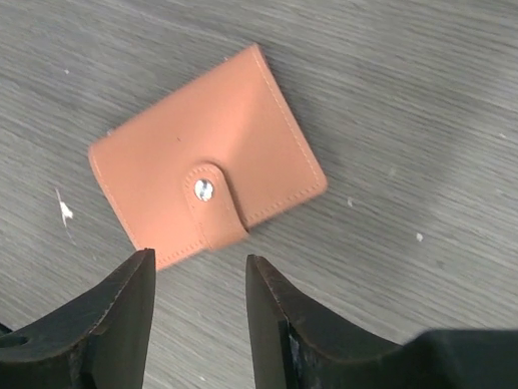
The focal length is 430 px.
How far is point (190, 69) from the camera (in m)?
0.225
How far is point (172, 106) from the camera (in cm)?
21.3
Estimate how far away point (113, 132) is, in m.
0.228
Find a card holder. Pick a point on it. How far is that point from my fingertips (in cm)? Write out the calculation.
Where the fingertips would meet: at (195, 265), depth ~ 14.9 cm
Card holder: at (206, 164), depth ~ 20.6 cm
Ahead = object depth - fingertip depth = 20.6 - 14.9 = 5.7 cm
Right of the fingertips ~ 0.4 cm
Down from the fingertips ~ -4.1 cm
Distance = sqrt(ahead**2 + right**2 + down**2) = sqrt(5.7**2 + 0.4**2 + (-4.1)**2) = 7.0 cm
